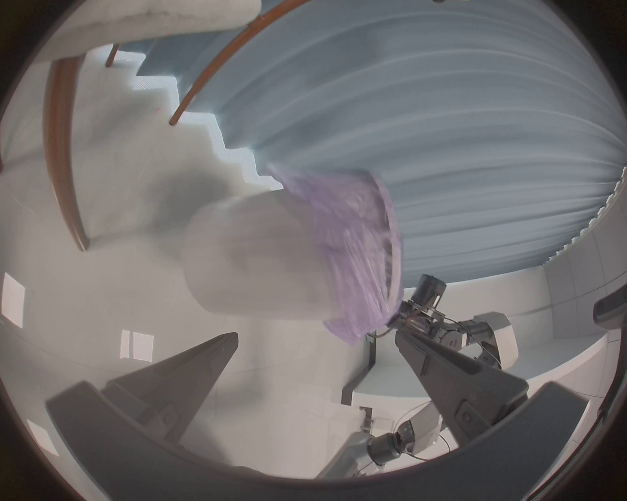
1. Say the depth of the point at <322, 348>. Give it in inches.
38.5
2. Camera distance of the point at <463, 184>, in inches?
22.2
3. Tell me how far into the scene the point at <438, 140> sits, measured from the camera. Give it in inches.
18.1
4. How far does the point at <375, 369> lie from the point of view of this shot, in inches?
65.5
